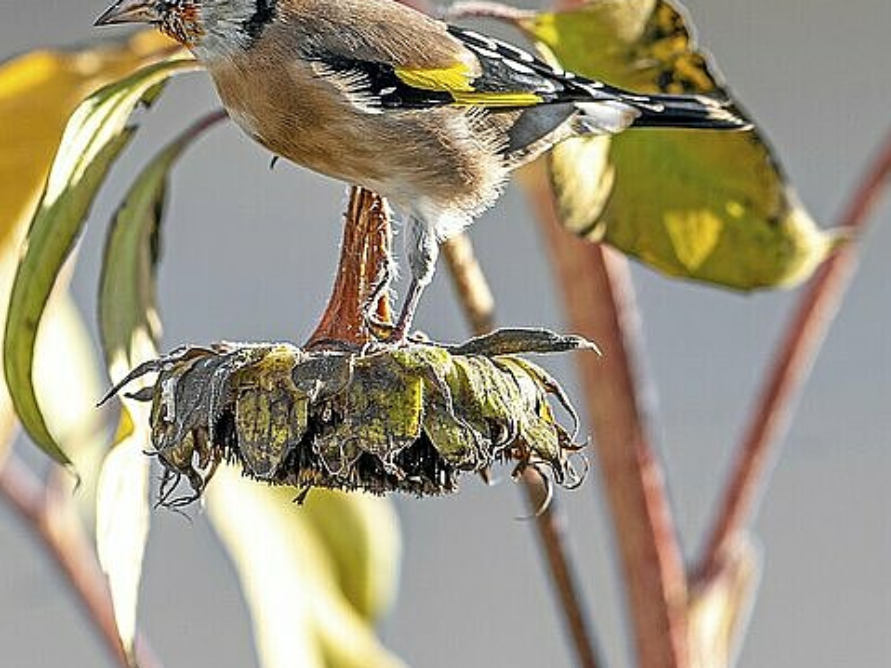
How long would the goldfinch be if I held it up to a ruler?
about 0.119 m

